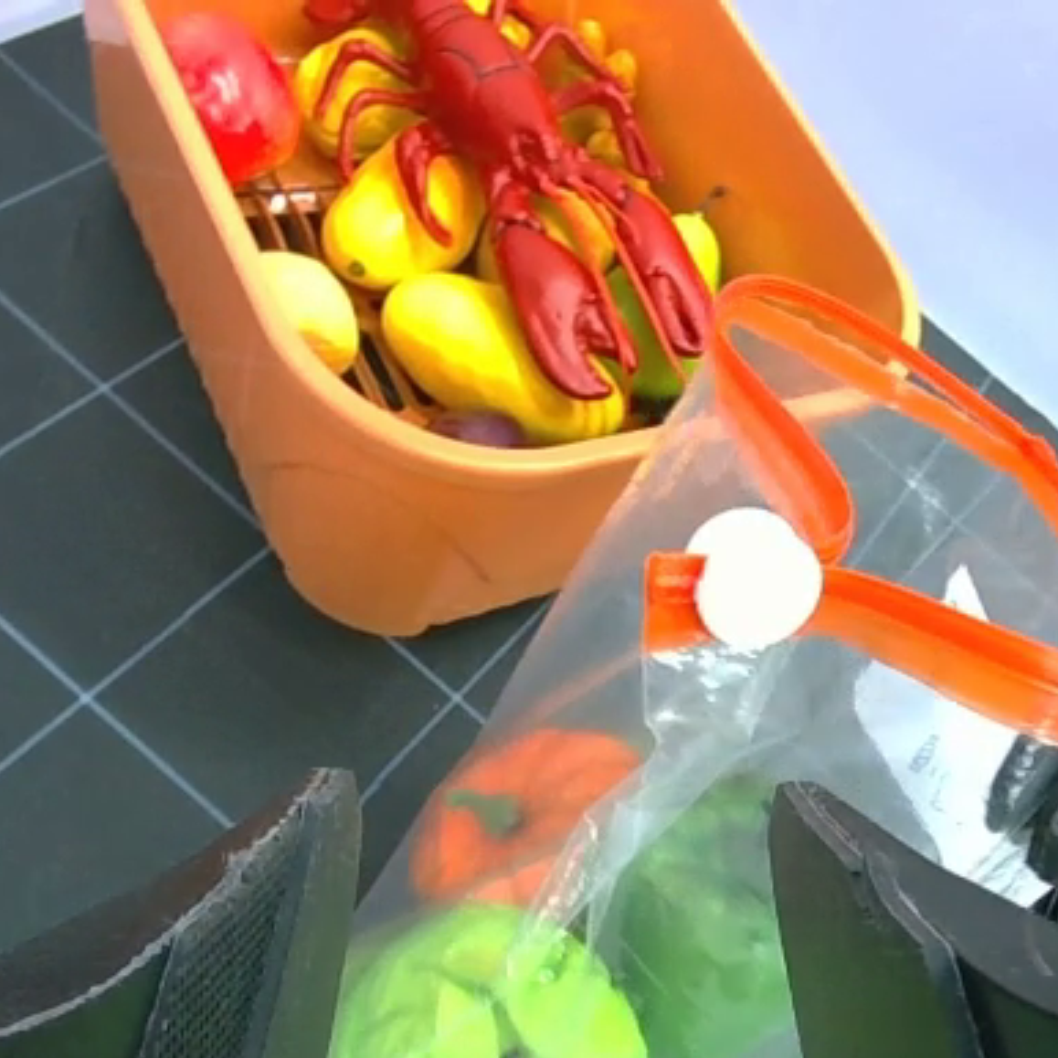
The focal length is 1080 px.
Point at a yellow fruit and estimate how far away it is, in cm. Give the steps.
Location: (379, 245)
Endpoints: (356, 284), (454, 159)
Span in the image = √((454 − 356)² + (284 − 159)²) = 159 px
Physical span ≈ 7.4 cm
Depth = focal length × physical span ÷ span in the image = 1080 × 7.4 ÷ 159 = 50.3 cm
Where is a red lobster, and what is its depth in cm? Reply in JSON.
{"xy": [489, 111], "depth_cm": 47.8}
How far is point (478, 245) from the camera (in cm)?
52.6
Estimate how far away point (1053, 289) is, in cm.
73.7
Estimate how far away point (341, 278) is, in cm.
52.1
